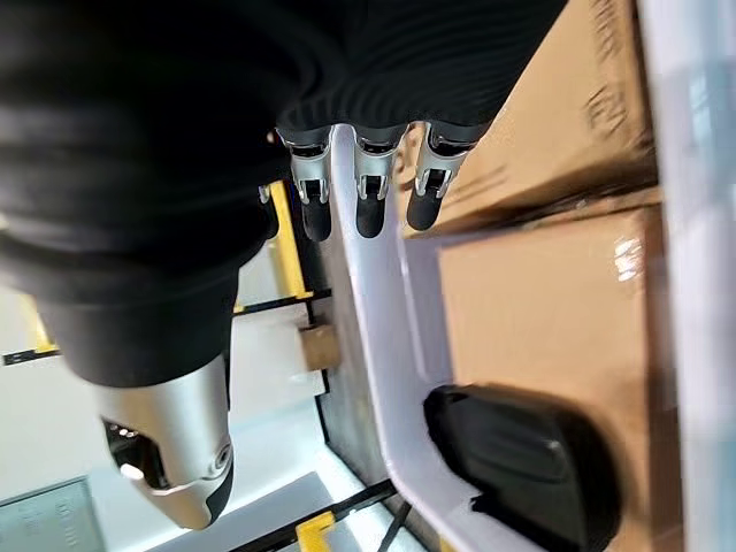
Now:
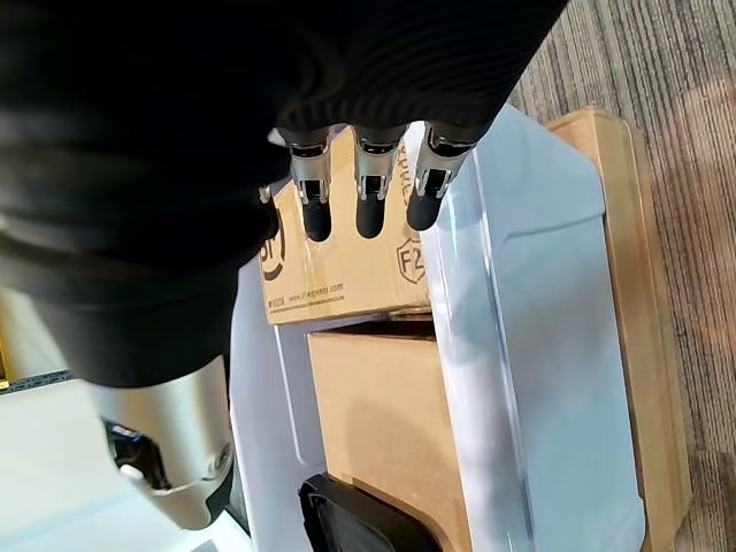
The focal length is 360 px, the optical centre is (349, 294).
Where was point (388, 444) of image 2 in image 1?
[537, 339]
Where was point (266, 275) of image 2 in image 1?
[402, 187]
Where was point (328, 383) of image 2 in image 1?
[462, 290]
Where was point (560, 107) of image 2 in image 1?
out of view
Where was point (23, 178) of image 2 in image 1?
on the gripper
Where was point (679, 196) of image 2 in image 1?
out of view
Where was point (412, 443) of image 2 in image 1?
[570, 332]
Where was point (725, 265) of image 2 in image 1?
out of view
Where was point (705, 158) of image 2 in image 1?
out of view
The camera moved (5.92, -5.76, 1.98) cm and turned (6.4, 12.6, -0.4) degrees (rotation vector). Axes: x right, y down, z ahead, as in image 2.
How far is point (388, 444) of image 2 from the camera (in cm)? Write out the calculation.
Same point in image 1: (537, 339)
Lens distortion: small
With the camera's turn undone = (537, 339) rotated by (-6.4, -12.6, 0.4) degrees = (447, 376)
Parallax in y = 376 − 444 = -68 px
Pixels from centre = 376 − 294 = 82 px
Depth = (focal length × move down − pixels from centre × move ahead) / parallax = (360 × (-5.76) − 82 × 1.98) / (-68) = (-2073.6 − 162.36) / (-68) = -2235.96 / (-68) = 32.9 cm
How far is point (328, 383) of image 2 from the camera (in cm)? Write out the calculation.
Same point in image 1: (462, 290)
Lens distortion: small
With the camera's turn undone = (462, 290) rotated by (-6.4, -12.6, 0.4) degrees = (380, 330)
Parallax in y = 330 − 383 = -53 px
Pixels from centre = 330 − 294 = 36 px
Depth = (focal length × move down − pixels from centre × move ahead) / parallax = (360 × (-5.76) − 36 × 1.98) / (-53) = (-2073.6 − 71.28) / (-53) = -2144.88 / (-53) = 40.5 cm
